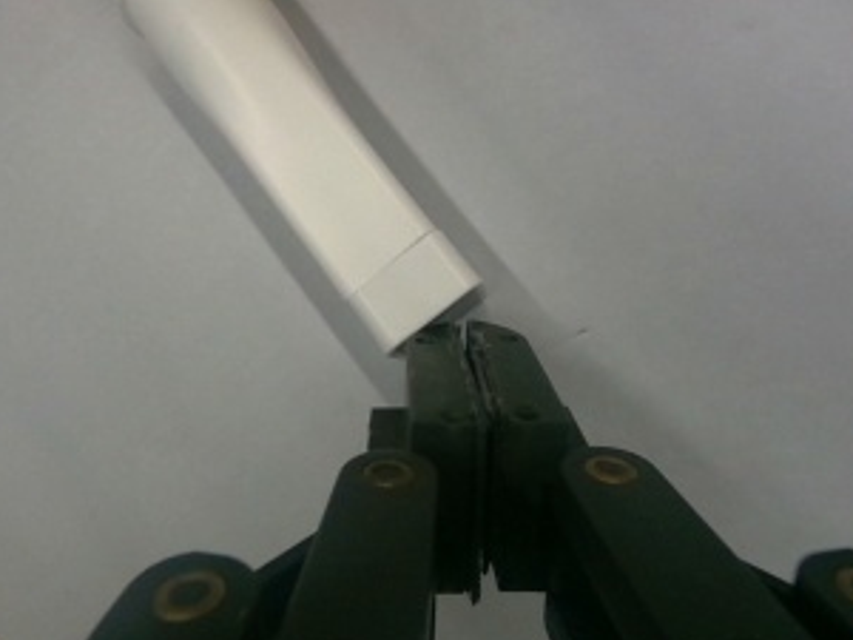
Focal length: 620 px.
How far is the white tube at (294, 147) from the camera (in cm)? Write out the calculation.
True size ≈ 2.0 cm
Edges: (257, 176), (341, 112)
Apparent size = √((341 - 257)² + (176 - 112)²) = 106 px
Distance from the camera = focal length · true size / apparent size = 620 · 2.0 / 106 = 11.7 cm
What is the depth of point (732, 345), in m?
0.106
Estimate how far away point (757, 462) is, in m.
0.103
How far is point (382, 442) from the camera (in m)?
0.083
